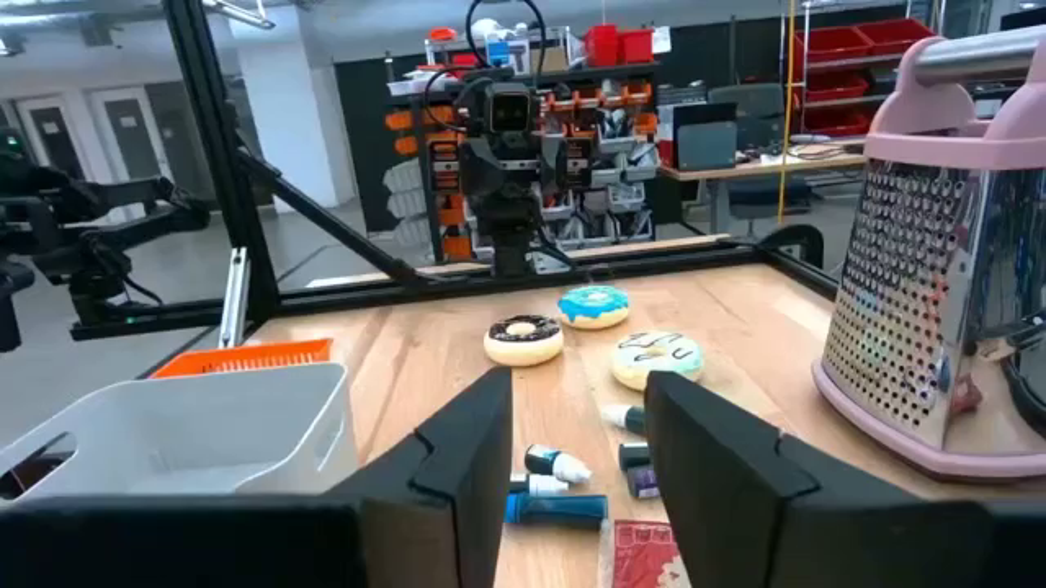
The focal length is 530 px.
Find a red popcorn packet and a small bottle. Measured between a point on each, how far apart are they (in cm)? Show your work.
Red popcorn packet: at (641, 562), depth ≈ 26.9 cm
Small bottle: at (546, 459), depth ≈ 36.1 cm
Gap across the image ≈ 5.1 cm
Depth gap = 36.1 - 26.9 = 9.2 cm
Straight-line distance = √(gap across the image² + depth gap²) = √(5.1² + 9.2²) = 10.5 cm
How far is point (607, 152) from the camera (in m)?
2.234
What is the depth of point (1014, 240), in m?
0.276
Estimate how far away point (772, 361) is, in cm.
48.5
